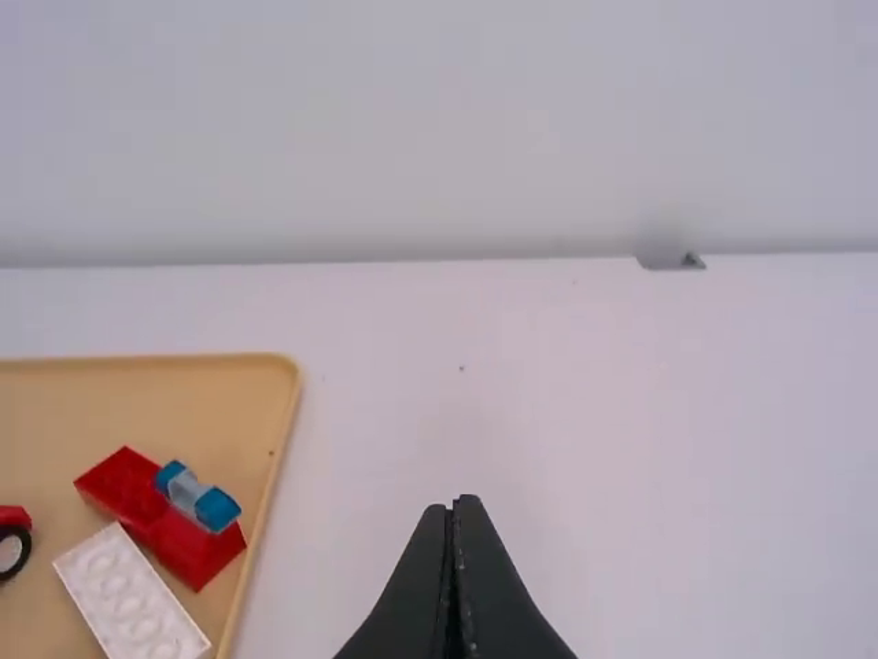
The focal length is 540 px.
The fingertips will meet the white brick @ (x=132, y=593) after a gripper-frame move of 14.8 centimeters left, 14.4 centimeters down and 9.8 centimeters forward.
